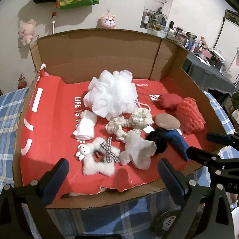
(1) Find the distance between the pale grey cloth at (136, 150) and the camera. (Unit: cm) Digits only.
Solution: 15.6
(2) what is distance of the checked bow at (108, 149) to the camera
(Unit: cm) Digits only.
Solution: 16.0
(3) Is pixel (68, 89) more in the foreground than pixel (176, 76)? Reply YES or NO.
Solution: YES
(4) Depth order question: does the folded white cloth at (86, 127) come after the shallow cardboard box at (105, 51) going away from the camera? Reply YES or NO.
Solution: NO
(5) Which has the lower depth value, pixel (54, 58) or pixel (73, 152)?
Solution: pixel (73, 152)
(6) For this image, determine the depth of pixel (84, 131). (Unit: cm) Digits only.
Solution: 16.8
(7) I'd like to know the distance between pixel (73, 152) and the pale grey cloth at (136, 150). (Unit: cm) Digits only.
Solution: 9.8
